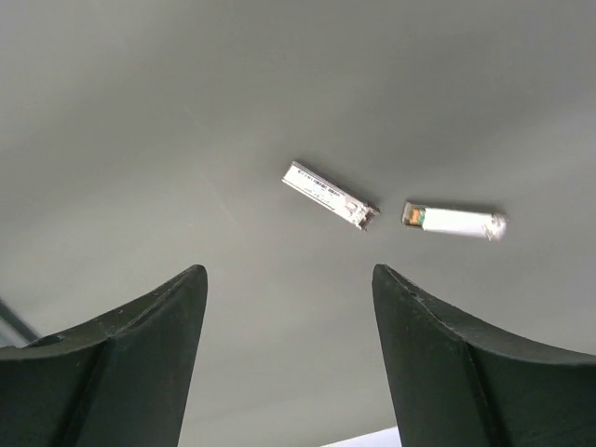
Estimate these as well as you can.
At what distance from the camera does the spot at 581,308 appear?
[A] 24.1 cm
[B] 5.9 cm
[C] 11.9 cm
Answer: A
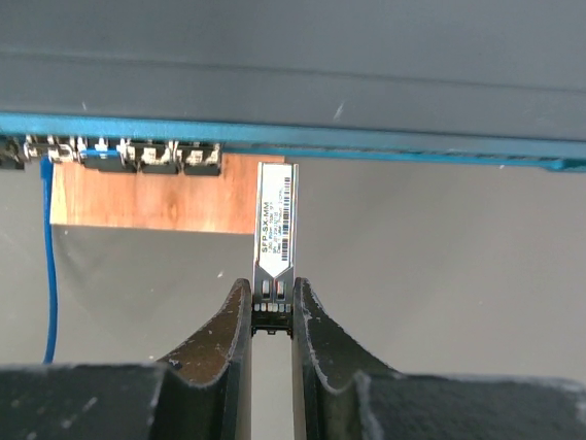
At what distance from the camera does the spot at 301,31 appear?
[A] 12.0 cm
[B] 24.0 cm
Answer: A
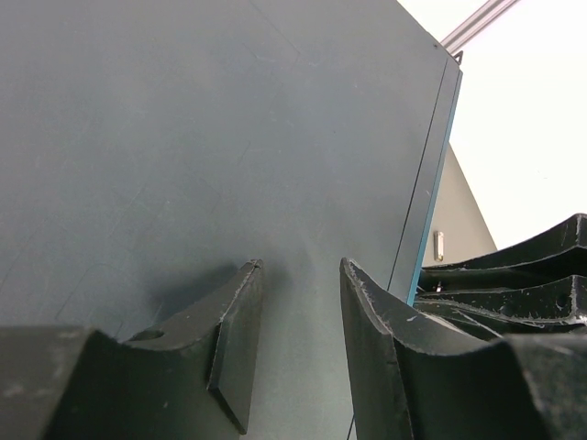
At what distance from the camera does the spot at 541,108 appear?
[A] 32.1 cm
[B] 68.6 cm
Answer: B
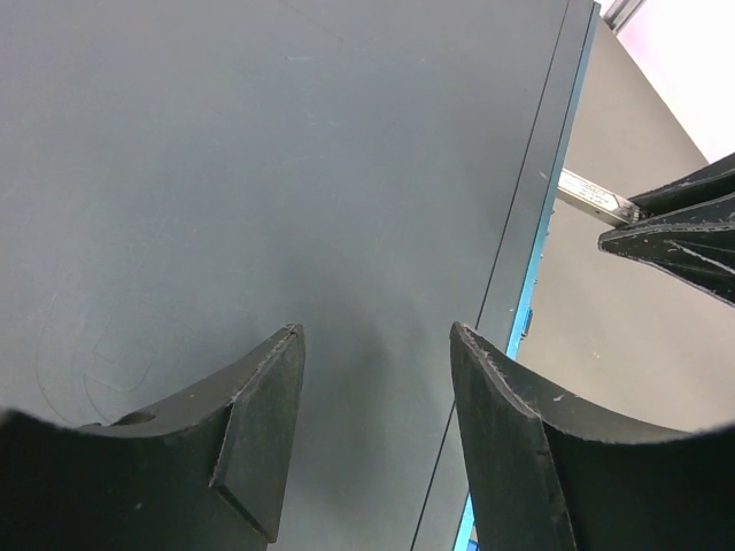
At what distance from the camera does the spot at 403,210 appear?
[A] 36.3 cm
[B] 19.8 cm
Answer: B
